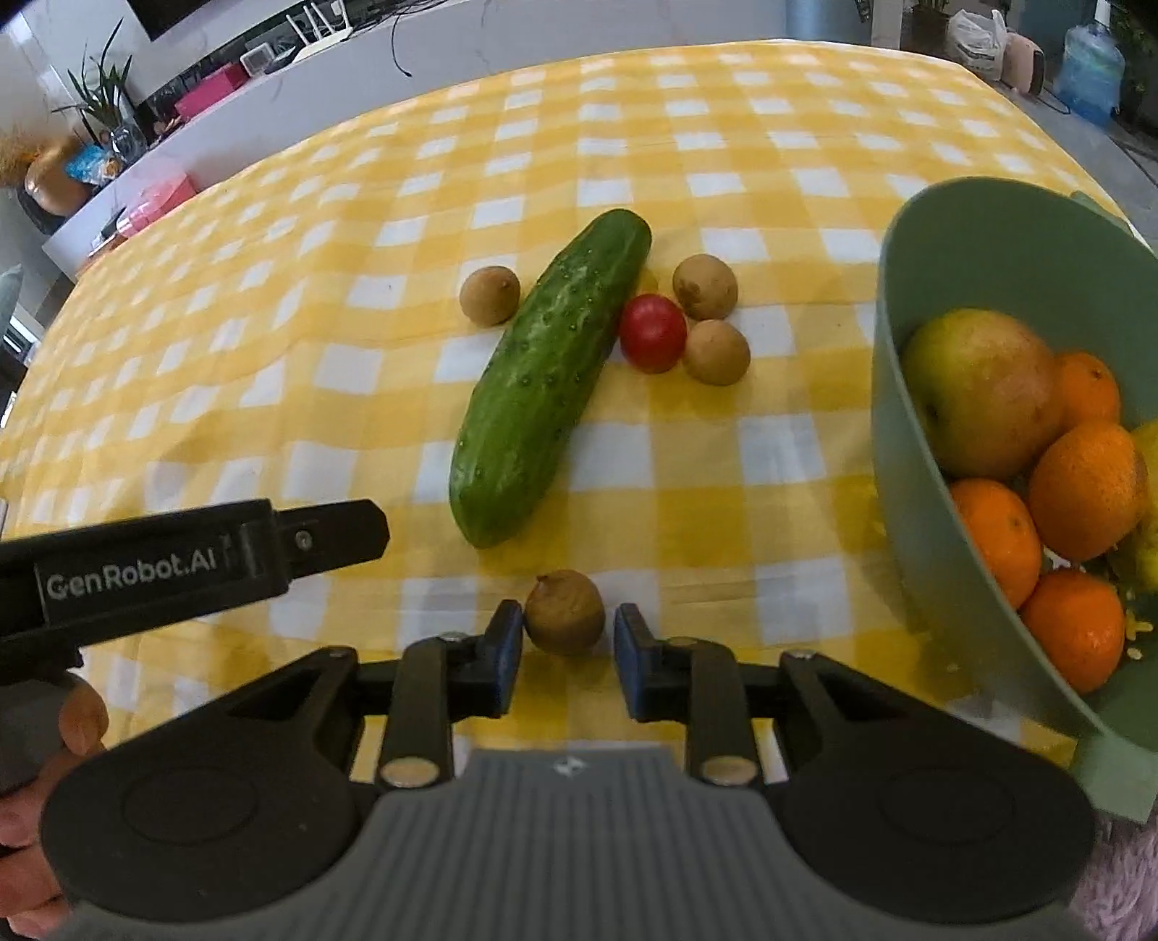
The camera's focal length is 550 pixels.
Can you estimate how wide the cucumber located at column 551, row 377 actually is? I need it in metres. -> About 0.038 metres
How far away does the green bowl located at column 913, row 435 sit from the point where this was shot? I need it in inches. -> About 3.7 inches
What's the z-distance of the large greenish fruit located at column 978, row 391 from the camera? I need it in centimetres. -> About 12.5 centimetres
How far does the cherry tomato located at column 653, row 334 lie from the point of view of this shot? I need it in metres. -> About 0.192 metres
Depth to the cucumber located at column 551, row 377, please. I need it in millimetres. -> About 179 millimetres
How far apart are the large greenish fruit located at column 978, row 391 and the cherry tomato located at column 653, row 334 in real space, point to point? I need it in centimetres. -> About 11.5 centimetres
